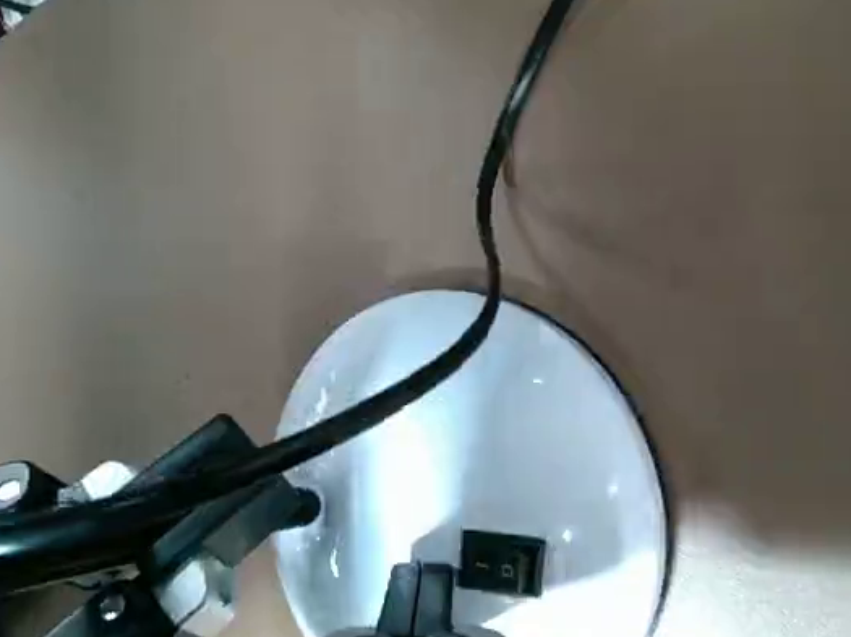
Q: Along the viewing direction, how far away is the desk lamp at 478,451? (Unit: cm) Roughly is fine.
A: Close to 18 cm.
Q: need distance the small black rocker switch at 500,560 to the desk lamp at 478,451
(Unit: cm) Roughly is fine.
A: Estimated: 3 cm.
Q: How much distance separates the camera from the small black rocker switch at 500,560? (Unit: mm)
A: Somewhere near 178 mm.
